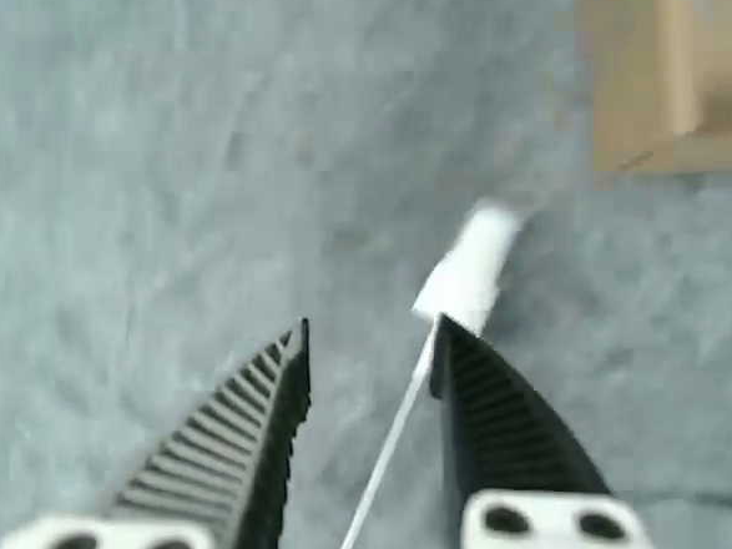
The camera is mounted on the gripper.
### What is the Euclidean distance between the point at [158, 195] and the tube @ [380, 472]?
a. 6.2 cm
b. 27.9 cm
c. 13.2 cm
c

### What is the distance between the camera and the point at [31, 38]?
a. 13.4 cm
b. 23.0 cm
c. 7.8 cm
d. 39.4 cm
b

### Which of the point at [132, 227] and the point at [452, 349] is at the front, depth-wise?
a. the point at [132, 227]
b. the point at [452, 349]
b

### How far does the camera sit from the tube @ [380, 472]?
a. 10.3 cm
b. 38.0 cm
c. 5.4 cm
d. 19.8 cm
d

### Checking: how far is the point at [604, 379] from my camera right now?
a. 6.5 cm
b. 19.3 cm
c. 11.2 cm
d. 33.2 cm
b

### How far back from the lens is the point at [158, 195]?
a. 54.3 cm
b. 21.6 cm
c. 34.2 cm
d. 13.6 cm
b

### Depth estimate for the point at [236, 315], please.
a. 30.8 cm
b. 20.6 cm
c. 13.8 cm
b

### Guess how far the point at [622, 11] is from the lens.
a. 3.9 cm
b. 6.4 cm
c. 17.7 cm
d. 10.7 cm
c

